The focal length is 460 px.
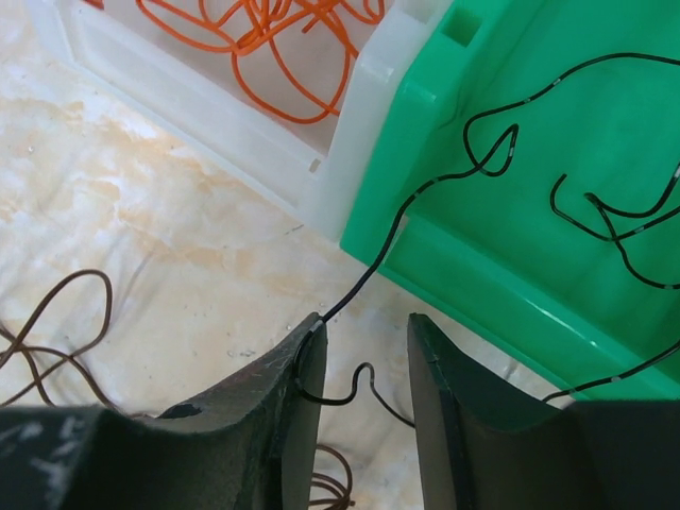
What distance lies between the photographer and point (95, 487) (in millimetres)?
36

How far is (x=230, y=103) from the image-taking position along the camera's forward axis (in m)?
0.14

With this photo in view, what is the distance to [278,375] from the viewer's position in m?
0.09

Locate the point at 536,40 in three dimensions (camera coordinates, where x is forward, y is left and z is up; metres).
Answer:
(0.161, -0.071, 0.078)

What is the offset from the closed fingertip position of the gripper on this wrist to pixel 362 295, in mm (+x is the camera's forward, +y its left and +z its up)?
(28, 0, 6)

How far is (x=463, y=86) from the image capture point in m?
0.11

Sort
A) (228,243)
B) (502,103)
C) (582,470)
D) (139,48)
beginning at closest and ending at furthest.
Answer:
(582,470) → (139,48) → (502,103) → (228,243)

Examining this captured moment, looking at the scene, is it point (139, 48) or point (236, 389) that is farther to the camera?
point (139, 48)

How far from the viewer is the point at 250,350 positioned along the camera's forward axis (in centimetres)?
18.4

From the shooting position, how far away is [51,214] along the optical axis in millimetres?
198

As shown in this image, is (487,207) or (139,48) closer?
(139,48)

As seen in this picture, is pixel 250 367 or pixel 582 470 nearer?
pixel 582 470

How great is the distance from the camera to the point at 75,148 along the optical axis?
196mm

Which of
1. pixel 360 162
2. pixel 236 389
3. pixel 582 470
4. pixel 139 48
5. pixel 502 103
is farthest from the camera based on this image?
pixel 502 103

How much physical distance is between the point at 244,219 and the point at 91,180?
6.6 centimetres

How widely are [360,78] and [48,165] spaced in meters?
0.16

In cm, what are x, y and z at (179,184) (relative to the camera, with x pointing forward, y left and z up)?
(18.9, 6.3, 2.8)

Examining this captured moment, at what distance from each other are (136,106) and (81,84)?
0.05 meters

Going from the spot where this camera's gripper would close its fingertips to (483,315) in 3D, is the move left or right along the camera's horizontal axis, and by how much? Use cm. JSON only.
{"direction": "right", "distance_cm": 3.3}

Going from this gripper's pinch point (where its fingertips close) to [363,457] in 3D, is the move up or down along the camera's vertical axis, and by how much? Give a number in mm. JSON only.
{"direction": "down", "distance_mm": 57}

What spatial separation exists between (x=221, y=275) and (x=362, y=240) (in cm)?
7.2

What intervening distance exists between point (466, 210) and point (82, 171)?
155 mm

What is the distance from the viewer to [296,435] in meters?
0.10

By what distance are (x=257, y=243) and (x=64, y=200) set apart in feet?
0.27

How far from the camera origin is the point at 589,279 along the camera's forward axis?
0.521 feet

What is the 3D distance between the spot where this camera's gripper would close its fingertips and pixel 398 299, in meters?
0.03

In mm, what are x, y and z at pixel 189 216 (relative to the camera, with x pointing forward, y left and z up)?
(188, 59, 15)
